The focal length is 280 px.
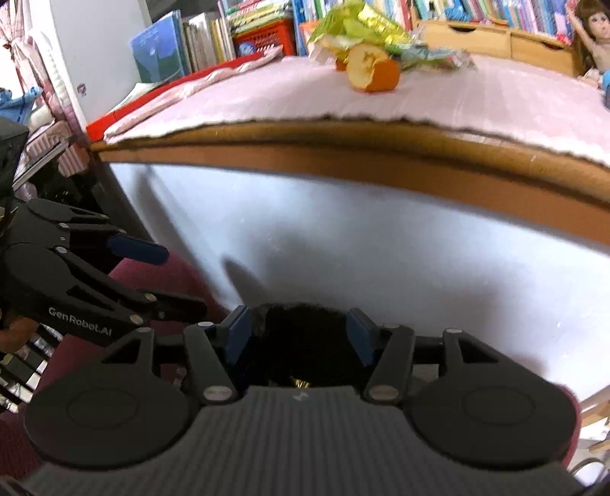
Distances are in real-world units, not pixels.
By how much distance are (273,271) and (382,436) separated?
1.567 feet

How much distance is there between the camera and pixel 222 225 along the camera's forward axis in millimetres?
513

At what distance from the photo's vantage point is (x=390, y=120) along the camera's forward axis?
0.584ft

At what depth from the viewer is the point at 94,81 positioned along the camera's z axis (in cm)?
56.2

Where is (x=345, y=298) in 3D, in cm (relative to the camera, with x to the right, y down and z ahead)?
(6.8, 8.5, 43.5)

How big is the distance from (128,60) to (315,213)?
0.814 m

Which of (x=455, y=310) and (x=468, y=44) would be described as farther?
(x=468, y=44)

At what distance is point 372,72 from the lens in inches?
8.54

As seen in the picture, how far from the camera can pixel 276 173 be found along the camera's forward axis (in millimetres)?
336

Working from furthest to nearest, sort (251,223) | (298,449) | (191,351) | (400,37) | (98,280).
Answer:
(251,223) → (400,37) → (98,280) → (191,351) → (298,449)

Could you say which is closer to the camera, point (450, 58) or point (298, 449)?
point (298, 449)

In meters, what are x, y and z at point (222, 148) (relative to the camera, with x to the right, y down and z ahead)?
(-0.096, -0.115, 0.321)

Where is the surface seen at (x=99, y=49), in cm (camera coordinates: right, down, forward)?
(-60.1, -57.6, 52.7)

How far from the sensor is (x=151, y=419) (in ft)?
0.142

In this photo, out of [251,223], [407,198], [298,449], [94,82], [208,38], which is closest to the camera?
[298,449]

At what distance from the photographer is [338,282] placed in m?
0.418

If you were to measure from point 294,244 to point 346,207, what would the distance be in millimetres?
130

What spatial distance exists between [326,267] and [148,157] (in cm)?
38.1

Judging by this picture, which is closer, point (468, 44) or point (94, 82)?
point (468, 44)

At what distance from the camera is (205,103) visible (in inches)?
14.79

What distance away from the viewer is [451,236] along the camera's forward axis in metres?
0.254

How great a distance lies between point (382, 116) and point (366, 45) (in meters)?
0.127

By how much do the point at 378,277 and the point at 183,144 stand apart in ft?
1.066
